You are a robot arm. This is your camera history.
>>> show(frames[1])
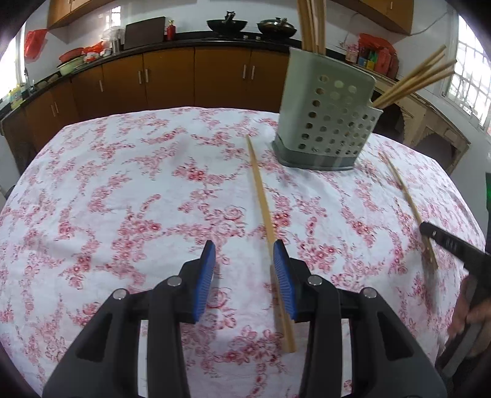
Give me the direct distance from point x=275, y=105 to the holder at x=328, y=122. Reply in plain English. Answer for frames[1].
1286 mm or so.
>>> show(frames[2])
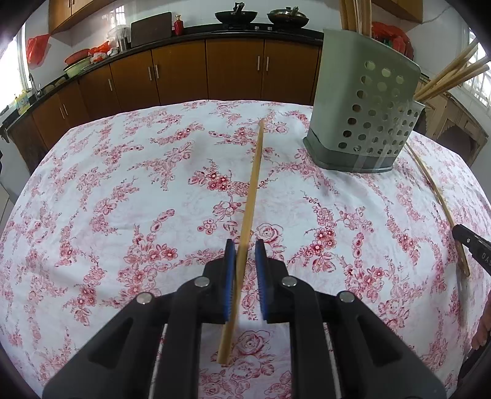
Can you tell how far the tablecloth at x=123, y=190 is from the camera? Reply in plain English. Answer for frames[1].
180 mm, roughly.
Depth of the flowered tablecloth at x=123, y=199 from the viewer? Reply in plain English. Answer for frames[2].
Close to 155 mm.
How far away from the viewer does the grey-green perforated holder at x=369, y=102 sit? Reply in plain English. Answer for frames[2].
It's 124 mm away.
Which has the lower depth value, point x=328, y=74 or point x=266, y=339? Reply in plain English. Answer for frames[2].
Point x=266, y=339 is closest.
